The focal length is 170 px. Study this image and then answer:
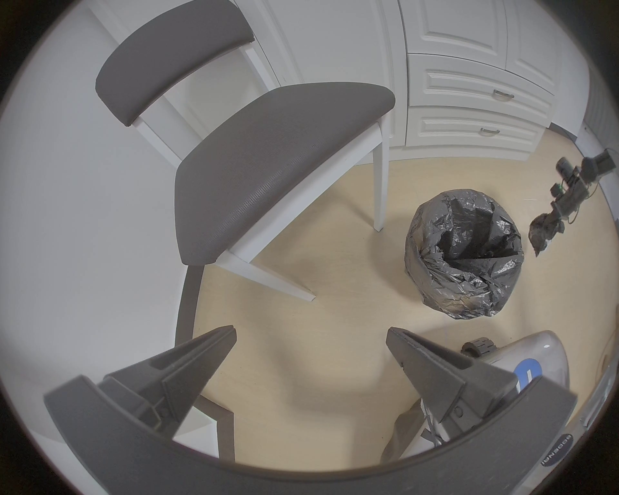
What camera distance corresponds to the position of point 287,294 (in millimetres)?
575

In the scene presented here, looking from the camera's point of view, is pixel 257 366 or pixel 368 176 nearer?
pixel 257 366

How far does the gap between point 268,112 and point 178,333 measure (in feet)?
2.837

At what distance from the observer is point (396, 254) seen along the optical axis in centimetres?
50.6

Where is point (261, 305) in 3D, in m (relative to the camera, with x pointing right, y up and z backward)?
(-0.177, -0.211, -0.589)

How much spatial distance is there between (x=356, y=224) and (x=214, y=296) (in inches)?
26.62

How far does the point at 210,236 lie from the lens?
157 mm

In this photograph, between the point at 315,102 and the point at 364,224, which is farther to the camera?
the point at 364,224

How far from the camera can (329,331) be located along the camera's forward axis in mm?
482

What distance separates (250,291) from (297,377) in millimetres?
356

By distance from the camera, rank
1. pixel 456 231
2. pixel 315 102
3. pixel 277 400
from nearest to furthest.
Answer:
pixel 315 102
pixel 456 231
pixel 277 400

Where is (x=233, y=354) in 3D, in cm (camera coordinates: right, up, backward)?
(-29.3, -41.0, -54.6)

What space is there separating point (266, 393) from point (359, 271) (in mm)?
532

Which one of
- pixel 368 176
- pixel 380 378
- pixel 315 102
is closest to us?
pixel 315 102

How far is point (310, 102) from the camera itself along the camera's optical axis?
0.724 feet

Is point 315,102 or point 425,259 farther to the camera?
point 425,259

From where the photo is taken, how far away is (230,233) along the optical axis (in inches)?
6.34

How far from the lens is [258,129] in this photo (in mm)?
232

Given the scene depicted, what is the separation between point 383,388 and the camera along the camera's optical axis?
364 mm

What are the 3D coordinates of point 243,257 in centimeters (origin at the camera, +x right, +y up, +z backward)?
(-9.2, -1.3, -22.7)

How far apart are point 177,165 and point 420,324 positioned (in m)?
0.799

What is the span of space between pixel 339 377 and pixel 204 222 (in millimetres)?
524

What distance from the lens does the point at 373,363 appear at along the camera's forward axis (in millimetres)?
404
